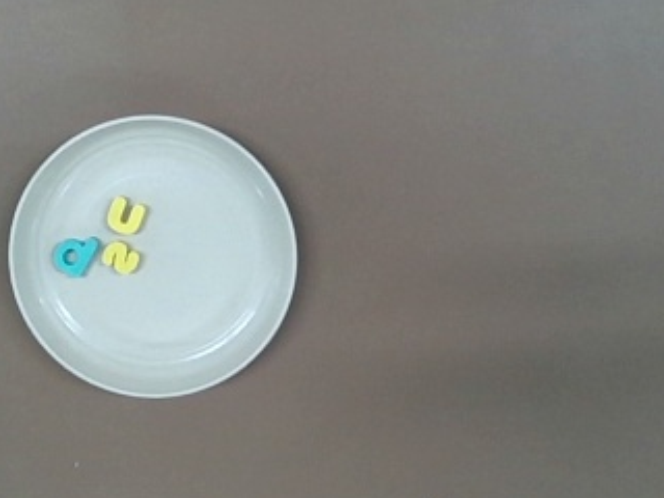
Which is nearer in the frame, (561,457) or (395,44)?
(395,44)

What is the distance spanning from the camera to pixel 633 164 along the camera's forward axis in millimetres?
597

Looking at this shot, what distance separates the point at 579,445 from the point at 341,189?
0.878 ft

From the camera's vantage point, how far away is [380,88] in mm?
566

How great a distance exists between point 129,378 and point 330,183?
201 millimetres

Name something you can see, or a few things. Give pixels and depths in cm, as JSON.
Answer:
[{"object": "beige plate", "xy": [198, 333], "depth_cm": 57.6}]

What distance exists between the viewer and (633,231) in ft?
1.988

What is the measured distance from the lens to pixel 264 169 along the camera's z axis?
53.9cm

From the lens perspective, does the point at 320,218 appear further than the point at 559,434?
No

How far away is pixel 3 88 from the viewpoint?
1.753ft

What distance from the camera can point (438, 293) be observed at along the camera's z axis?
597 millimetres

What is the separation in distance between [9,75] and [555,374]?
0.450 m

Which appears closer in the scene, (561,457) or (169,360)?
(169,360)

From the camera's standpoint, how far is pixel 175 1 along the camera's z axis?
538 millimetres

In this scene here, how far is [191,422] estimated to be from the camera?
23.40 inches

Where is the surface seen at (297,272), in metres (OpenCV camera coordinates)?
(-0.026, 0.017, 0.582)

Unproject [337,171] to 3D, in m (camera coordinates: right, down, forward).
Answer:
(0.002, -0.055, 0.572)

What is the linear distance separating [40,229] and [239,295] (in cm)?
14.8
